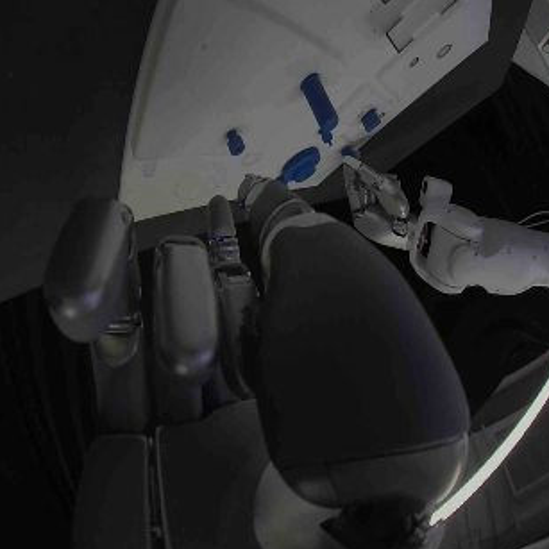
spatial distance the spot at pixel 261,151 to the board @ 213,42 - 5.4 inches.
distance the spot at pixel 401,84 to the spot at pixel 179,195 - 11.2 inches.
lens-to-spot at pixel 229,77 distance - 4.8 inches.
